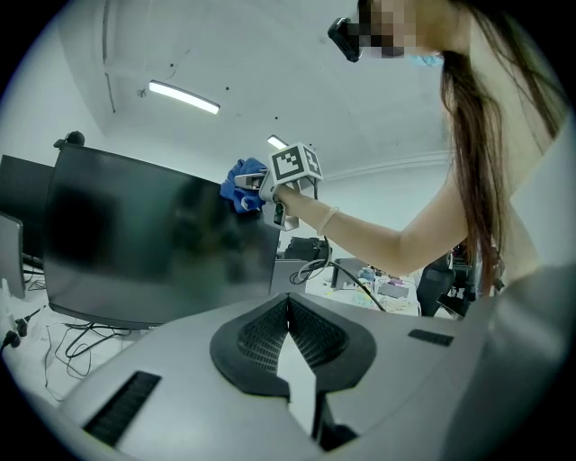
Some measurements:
Check which of the spot at (353, 153) and the spot at (273, 141) is farther from the camera. Answer in a sentence. It would be the spot at (353, 153).
Does the camera see the spot at (347, 157) at a greater distance than the spot at (370, 168)? Yes
Compare the depth of the spot at (391, 157) and the spot at (238, 142); which is closer to the camera? Answer in a sentence. I'd say the spot at (391, 157).
Work out how far the spot at (238, 142) is from the spot at (391, 157). Tell me briefly. About 3.55 metres apart.
Based on this photo, what's the distance between the spot at (347, 157) and the spot at (278, 123)? Tell me briefly. Close to 1.86 metres.
